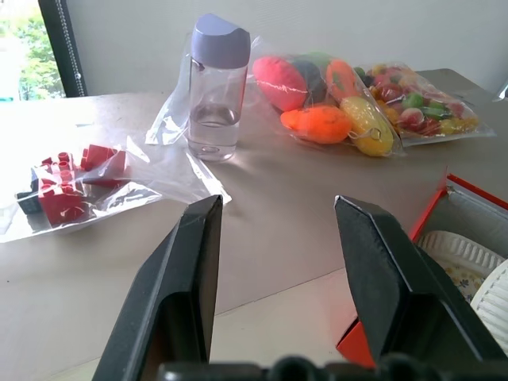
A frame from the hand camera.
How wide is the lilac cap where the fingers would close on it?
52mm

